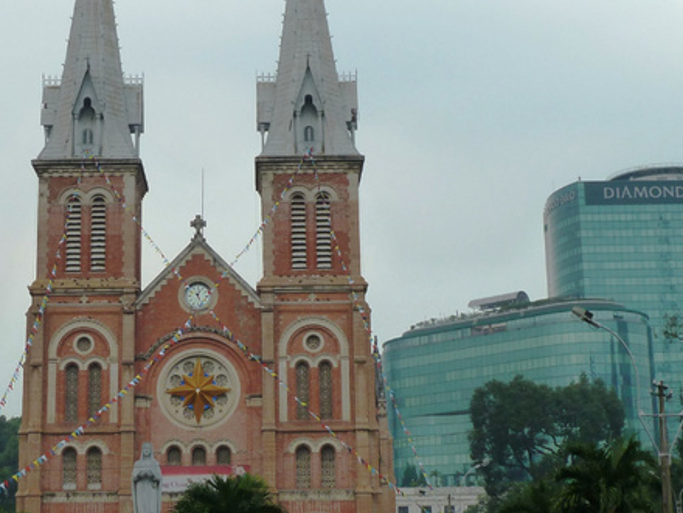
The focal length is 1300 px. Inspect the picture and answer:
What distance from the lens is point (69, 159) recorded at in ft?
218

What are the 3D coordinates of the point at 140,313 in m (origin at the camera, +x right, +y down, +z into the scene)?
(-10.22, 2.88, 65.23)

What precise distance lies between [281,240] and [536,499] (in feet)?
112

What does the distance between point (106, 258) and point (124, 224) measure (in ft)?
6.74

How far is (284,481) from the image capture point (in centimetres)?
6276

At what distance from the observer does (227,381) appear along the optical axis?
64612 mm

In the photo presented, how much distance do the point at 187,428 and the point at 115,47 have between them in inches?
846

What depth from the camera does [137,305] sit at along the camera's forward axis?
213 feet

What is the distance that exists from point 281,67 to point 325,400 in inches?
717

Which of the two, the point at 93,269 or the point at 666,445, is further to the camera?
the point at 93,269

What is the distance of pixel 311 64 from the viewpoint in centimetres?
6848

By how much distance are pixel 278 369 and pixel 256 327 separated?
2580 mm

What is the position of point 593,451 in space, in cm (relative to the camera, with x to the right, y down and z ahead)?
(588, 457, 3089)

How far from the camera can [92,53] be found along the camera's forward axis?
6872cm

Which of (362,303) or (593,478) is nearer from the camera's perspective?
(593,478)

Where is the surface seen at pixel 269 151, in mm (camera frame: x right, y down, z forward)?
(-3779, -5452, 67428)

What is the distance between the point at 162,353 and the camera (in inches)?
2546

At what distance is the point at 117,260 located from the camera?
65.5m

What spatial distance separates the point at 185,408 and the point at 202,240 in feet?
28.6

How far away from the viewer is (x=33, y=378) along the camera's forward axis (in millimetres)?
63267

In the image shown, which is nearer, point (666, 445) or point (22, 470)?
point (666, 445)
